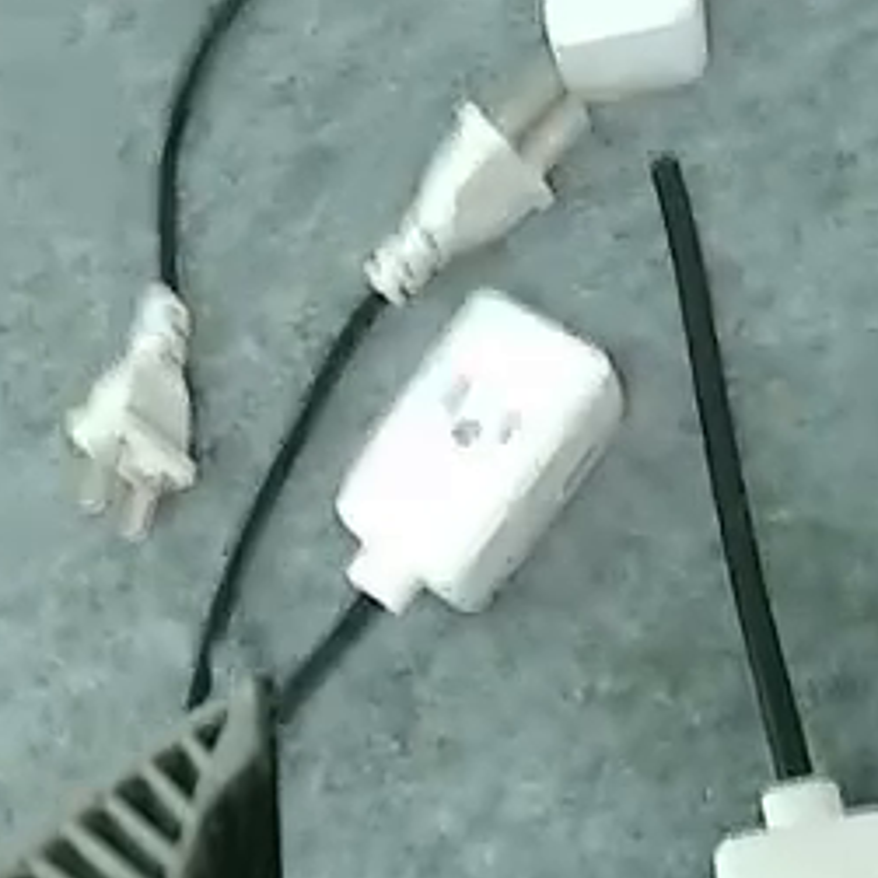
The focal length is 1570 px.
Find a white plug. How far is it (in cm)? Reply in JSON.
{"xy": [508, 411], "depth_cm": 27.2}
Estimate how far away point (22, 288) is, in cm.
34.7
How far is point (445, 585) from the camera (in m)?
0.269
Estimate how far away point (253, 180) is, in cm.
34.1
